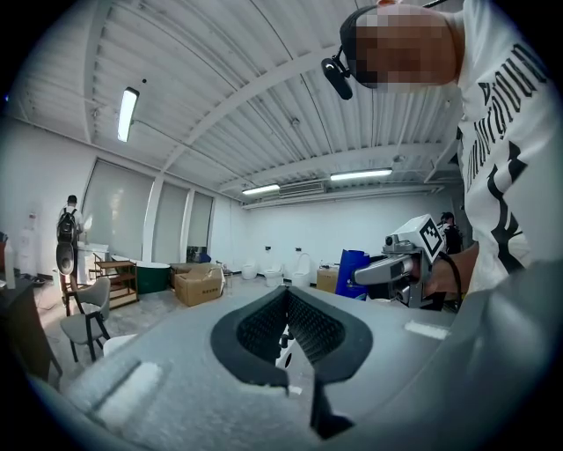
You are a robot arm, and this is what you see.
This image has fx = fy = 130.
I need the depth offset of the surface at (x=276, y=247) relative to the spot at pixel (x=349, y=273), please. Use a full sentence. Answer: The surface at (x=276, y=247) is more remote from the camera than the spot at pixel (x=349, y=273) by 4.2 m.
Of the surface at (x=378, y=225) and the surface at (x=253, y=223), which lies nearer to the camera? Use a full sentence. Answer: Checking the surface at (x=378, y=225) against the surface at (x=253, y=223), the one with less depth is the surface at (x=378, y=225).
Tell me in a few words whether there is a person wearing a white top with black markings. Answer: Yes, there is.
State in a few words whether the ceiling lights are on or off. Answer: They are on.
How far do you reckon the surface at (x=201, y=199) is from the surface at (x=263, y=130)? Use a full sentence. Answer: The surface at (x=201, y=199) and the surface at (x=263, y=130) sit about 3.0 m from each other.
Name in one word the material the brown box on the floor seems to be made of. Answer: Cardboard
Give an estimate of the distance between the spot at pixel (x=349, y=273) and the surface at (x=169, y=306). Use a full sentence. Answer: The spot at pixel (x=349, y=273) and the surface at (x=169, y=306) sit about 2.8 m from each other.
